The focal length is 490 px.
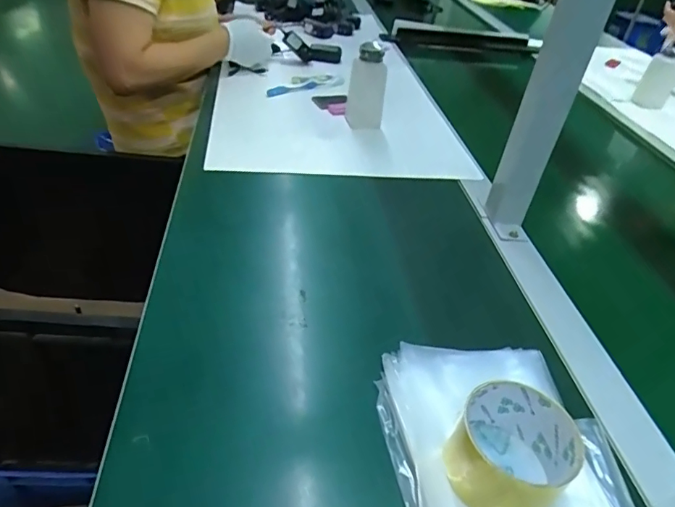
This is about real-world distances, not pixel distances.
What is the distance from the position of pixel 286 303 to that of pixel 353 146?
11.68 inches

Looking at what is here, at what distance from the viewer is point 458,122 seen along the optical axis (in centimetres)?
157.6

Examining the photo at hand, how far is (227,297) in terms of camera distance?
800 millimetres

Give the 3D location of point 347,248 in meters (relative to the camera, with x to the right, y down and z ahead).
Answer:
(0.016, -0.009, 0.784)

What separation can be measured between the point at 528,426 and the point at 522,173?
343mm

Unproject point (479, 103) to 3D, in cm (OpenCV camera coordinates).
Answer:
(44.6, -47.1, 153.5)

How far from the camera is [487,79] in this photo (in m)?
1.479

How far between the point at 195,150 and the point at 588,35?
508 mm

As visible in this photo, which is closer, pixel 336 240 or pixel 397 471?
pixel 397 471

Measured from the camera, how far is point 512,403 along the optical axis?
38.1 cm

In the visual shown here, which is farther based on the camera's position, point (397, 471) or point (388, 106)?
point (388, 106)

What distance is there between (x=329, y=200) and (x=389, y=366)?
13.99 inches

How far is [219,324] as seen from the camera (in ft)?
2.634

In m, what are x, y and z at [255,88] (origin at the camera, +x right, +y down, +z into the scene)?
(-0.152, -0.304, 0.905)

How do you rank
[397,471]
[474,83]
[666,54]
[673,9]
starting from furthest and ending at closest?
[474,83]
[673,9]
[666,54]
[397,471]

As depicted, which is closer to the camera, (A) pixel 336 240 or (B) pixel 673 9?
(A) pixel 336 240

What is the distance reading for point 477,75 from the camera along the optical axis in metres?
1.457

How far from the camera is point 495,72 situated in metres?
1.469

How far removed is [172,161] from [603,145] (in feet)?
3.548

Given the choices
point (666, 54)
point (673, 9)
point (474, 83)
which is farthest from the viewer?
point (474, 83)

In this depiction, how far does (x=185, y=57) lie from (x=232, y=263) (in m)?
0.382

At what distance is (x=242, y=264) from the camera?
2.566 ft

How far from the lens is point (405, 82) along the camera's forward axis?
1096 millimetres
